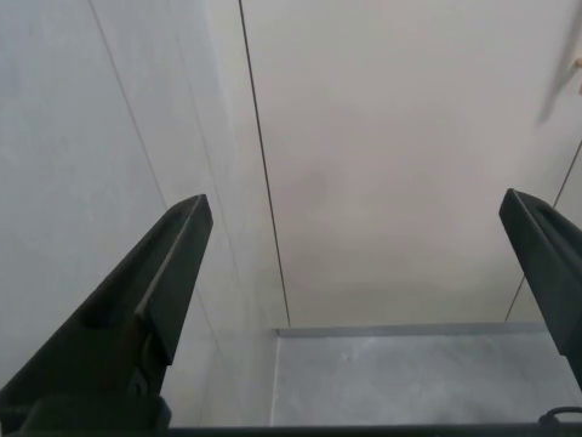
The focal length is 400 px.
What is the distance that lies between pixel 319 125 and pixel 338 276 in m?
0.319

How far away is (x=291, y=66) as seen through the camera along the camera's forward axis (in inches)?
18.79

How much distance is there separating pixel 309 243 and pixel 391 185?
176mm

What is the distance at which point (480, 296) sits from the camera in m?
0.758

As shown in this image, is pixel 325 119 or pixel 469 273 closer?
pixel 325 119

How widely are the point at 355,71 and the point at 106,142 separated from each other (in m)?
0.311

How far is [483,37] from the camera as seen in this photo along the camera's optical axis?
0.449 meters

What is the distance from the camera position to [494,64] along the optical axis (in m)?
0.471

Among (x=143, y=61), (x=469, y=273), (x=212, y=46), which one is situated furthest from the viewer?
(x=469, y=273)

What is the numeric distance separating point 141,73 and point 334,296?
56.6cm

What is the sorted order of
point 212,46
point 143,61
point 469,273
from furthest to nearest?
point 469,273 > point 212,46 > point 143,61

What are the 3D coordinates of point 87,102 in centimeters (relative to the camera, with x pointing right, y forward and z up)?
(-13.0, 26.8, 7.4)

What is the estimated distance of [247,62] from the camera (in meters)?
0.474

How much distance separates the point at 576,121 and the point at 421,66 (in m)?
0.248

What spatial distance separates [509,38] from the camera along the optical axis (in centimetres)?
44.9

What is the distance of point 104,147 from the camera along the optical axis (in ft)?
0.929

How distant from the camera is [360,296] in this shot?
0.781m

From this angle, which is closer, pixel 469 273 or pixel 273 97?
pixel 273 97

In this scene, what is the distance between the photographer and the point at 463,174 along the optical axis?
1.920 feet

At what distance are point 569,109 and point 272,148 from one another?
0.410 meters

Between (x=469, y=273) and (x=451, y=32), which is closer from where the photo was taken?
(x=451, y=32)

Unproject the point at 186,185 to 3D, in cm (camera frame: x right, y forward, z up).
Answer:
(-10.2, 40.1, 3.3)

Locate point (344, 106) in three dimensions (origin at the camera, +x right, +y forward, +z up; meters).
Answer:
(0.071, 0.512, 0.145)
